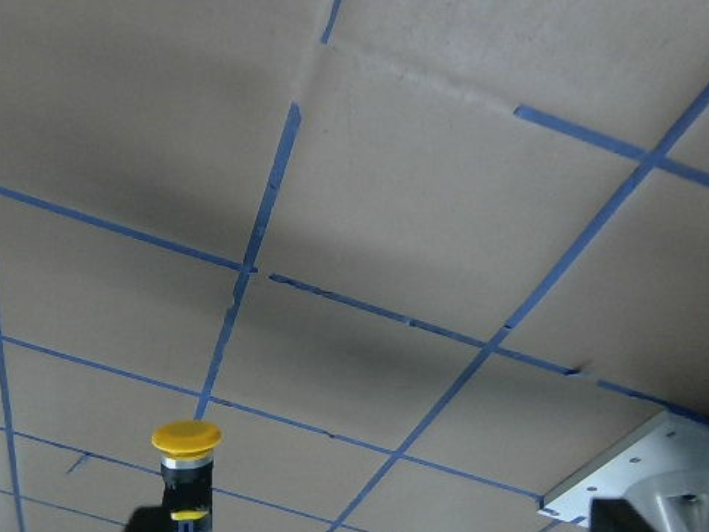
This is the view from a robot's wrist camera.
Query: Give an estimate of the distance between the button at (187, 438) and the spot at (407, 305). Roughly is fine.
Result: around 0.24 metres
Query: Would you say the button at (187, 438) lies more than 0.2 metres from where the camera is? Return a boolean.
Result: true
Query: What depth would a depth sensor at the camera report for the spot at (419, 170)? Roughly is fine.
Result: around 0.51 metres
